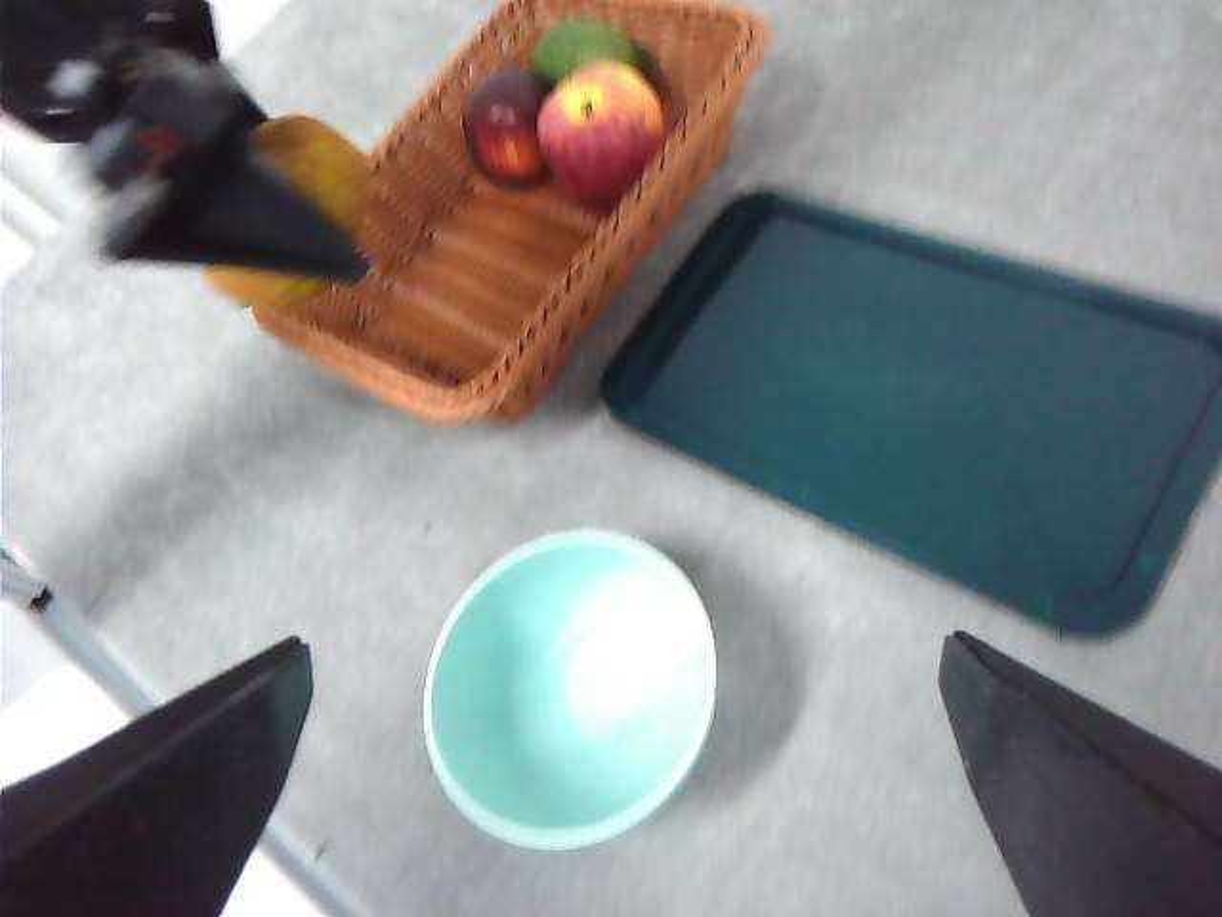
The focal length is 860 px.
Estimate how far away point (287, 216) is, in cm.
31.6
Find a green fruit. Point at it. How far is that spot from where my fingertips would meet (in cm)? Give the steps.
Where the fingertips would meet: pixel (633, 662), depth ≈ 12.3 cm
Green fruit: pixel (583, 42), depth ≈ 50.1 cm
Forward = object depth - fingertip depth = 50.1 - 12.3 = 37.8 cm
Right of the fingertips ≈ -2.6 cm
Down from the fingertips ≈ -26.9 cm
Distance = √(forward² + right² + down²) = √(37.8² + (-2.6)² + (-26.9)²) = 46.5 cm
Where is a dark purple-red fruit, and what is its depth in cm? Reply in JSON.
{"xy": [505, 121], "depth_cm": 49.5}
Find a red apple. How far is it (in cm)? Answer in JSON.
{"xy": [602, 125], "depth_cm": 45.1}
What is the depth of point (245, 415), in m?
0.54
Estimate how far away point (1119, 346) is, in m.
0.38
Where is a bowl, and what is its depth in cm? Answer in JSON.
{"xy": [569, 690], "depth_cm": 39.0}
